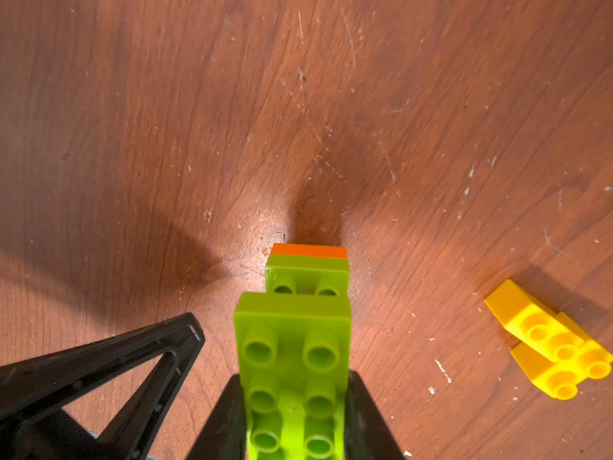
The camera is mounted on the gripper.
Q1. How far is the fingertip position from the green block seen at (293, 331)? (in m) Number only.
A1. 0.031

